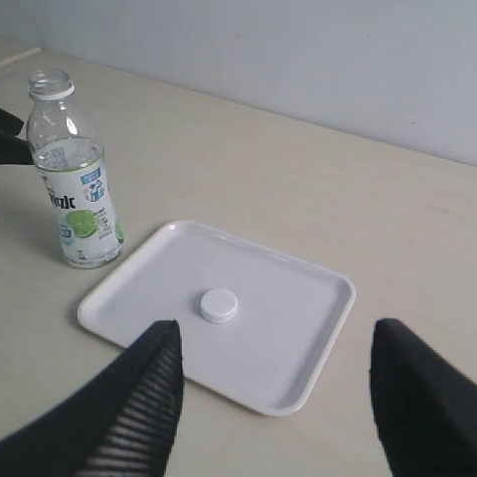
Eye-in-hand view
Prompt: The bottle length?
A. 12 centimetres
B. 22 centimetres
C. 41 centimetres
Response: B.

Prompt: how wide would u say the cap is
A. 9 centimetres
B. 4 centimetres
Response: B.

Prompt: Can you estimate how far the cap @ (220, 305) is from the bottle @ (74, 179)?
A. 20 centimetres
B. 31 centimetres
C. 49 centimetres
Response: A.

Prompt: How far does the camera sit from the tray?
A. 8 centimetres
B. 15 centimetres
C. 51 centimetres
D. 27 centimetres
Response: C.

